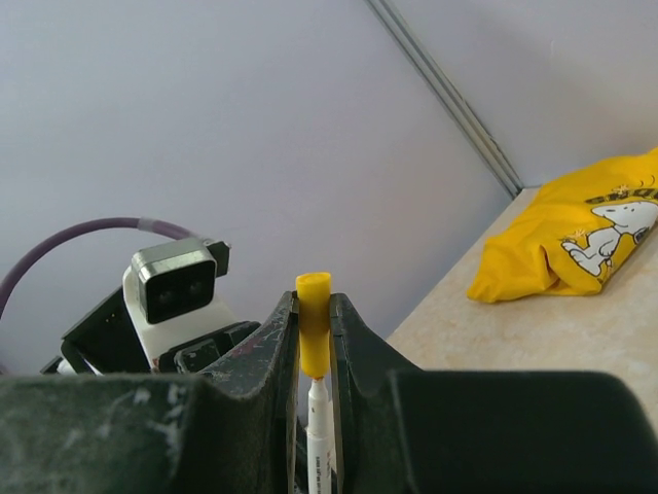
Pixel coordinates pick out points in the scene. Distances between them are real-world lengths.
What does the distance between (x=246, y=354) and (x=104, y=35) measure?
0.84m

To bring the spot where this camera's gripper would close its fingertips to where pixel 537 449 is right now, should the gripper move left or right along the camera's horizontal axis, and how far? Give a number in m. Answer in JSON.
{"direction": "right", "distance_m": 0.020}

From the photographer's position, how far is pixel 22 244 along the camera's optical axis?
69.2 centimetres

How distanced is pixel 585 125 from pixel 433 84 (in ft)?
1.05

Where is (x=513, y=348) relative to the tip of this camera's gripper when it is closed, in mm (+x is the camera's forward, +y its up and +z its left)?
(411, -117, -262)

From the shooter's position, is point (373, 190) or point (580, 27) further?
point (373, 190)

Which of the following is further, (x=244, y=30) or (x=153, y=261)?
(x=244, y=30)

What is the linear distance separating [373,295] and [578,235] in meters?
0.43

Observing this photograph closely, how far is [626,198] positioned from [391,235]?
0.43 metres

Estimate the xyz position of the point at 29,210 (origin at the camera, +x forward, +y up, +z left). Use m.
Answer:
(0.693, 0.070, 0.521)

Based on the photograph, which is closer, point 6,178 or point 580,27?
point 580,27

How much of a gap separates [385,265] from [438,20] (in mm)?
504

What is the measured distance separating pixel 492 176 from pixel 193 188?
0.67m

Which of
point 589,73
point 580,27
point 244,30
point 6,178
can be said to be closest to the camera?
point 580,27

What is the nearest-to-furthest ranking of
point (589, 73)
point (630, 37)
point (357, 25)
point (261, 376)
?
point (261, 376), point (630, 37), point (589, 73), point (357, 25)

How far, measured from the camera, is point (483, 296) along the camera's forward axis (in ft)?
2.15

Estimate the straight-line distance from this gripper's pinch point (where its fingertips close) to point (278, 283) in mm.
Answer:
676

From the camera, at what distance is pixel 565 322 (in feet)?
1.74

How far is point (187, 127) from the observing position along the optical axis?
2.498 ft

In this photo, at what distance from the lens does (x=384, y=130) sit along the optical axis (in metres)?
0.87

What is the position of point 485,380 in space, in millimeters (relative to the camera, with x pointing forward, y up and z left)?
(35, -11, -14)

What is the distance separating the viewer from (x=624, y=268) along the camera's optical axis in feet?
1.74

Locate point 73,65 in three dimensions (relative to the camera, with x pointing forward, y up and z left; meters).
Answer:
(0.706, 0.328, 0.453)

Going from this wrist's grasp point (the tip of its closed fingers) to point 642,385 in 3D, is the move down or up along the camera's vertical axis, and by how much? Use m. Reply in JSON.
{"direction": "down", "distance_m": 0.116}

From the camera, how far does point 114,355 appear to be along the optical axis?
10.89 inches

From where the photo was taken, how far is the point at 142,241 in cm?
74.5

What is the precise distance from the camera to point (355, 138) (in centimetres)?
85.4
